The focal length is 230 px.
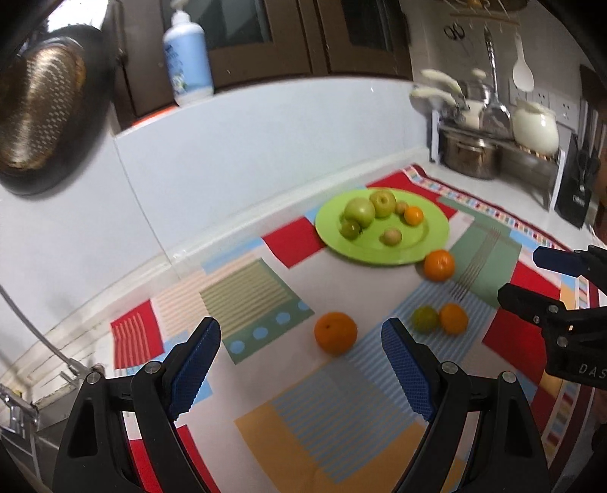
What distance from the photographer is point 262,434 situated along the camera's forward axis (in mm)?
160

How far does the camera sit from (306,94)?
0.315m

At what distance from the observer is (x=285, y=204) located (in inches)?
15.20

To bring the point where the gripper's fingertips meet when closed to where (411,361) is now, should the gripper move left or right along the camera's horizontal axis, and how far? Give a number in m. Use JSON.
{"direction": "right", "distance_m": 0.043}

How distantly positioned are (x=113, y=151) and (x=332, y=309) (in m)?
0.338

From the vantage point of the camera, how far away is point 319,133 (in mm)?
367

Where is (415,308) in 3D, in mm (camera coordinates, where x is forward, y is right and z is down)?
(237, 130, 58)

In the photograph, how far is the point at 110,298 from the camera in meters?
0.267

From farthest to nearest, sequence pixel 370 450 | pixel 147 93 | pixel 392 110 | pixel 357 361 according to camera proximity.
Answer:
pixel 392 110 → pixel 147 93 → pixel 357 361 → pixel 370 450

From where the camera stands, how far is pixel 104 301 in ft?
0.861

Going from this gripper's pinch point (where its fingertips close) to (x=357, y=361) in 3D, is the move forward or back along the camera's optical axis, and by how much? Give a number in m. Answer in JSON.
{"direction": "forward", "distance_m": 0.074}

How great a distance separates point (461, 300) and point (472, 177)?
0.465 meters

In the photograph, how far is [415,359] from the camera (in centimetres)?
7.5

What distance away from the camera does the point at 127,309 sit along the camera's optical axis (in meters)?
0.282

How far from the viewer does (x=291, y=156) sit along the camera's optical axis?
0.360 meters

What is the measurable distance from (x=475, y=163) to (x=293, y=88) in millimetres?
499

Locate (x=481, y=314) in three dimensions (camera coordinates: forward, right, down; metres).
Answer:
(0.206, 0.212, 0.067)

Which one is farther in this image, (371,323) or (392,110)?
(392,110)

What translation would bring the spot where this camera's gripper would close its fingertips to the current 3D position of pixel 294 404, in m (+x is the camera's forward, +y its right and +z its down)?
(0.051, -0.005, 0.098)

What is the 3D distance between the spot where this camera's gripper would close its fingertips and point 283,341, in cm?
12.1

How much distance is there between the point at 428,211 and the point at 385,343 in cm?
33.1

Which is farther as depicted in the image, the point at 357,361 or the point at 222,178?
the point at 222,178

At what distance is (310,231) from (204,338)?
0.299 metres

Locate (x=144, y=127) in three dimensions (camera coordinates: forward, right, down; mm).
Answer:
(210, -197, -163)

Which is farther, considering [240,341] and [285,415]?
[240,341]

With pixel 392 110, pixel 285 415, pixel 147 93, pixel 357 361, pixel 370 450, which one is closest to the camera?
pixel 370 450

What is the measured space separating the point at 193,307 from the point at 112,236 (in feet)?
0.517
